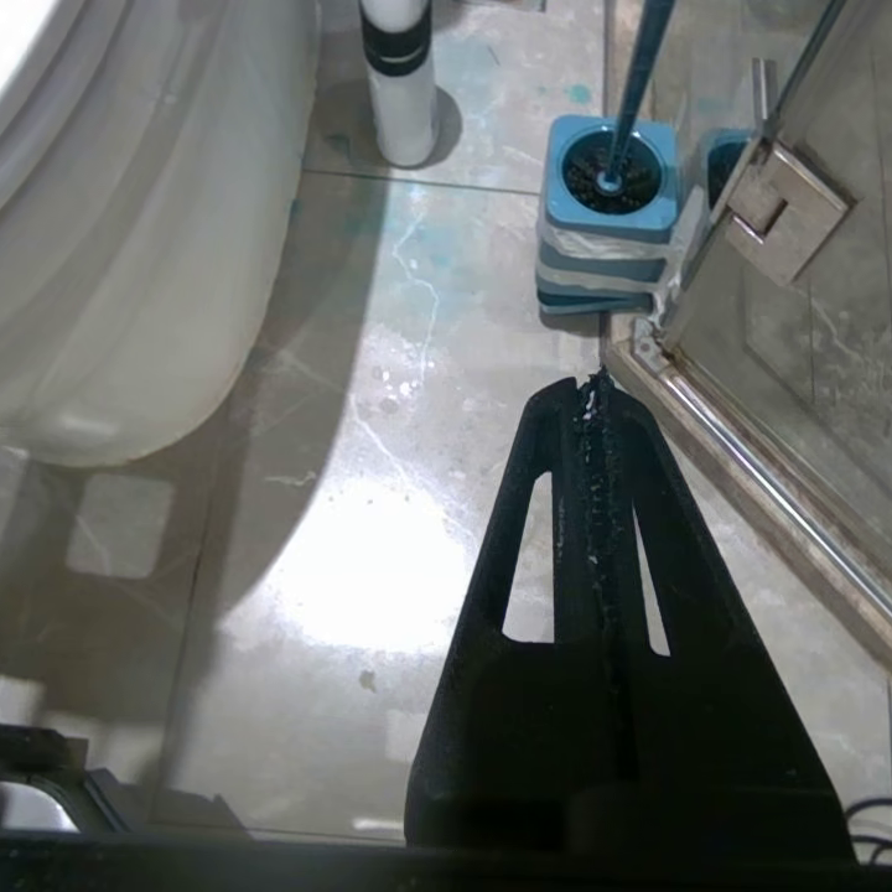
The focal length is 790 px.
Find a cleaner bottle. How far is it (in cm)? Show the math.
Pixel: (400, 53)
Edge pixels: (369, 84), (434, 81)
Span in the image = sqrt((434 - 369)**2 + (84 - 81)**2) = 65 px
Actual span ~ 5.7 cm
Distance = focal length * actual span / span in the image = 790 * 5.7 / 65 = 69.3 cm
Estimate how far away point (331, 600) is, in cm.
67.3
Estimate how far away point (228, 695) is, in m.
0.64
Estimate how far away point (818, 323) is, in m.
0.52
